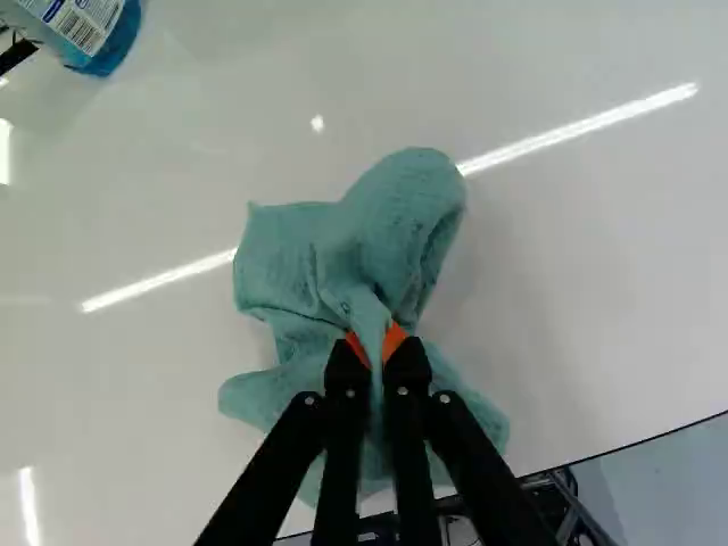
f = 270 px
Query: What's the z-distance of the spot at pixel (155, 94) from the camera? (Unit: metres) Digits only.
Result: 0.274
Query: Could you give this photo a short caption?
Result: Robot gripper pinching a teal cloth
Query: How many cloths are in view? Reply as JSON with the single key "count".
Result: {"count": 1}
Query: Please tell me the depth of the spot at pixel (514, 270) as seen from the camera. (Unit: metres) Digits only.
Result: 0.202
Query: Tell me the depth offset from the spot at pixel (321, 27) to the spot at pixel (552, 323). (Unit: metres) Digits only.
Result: -0.058
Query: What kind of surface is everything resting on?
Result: A glossy white tabletop
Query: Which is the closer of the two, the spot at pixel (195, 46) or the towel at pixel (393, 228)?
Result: towel at pixel (393, 228)
